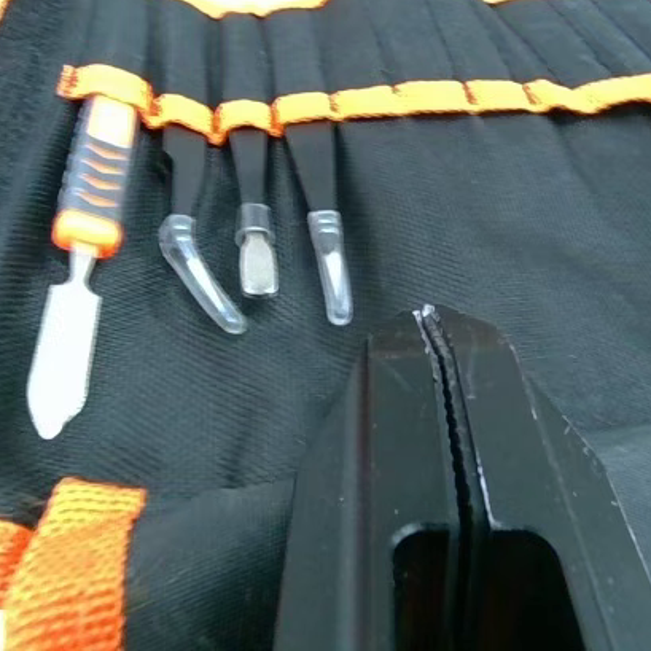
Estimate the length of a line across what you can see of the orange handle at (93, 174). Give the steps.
Actual size ~ 1.0 cm
Opposite edges: (67, 169), (126, 181)
Size in pixels = sqrt((126 - 67)**2 + (181 - 169)**2) = 60 px
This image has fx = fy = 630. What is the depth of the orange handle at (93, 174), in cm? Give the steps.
Distance from the camera = focal length * actual size / size in pixels = 630 * 1.0 / 60 = 10.5 cm
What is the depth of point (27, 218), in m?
0.108
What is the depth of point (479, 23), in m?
0.168
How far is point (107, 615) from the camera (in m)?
0.069
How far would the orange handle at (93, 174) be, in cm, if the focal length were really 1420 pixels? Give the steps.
Distance from the camera = focal length * actual size / size in pixels = 1420 * 1.0 / 60 = 23.7 cm
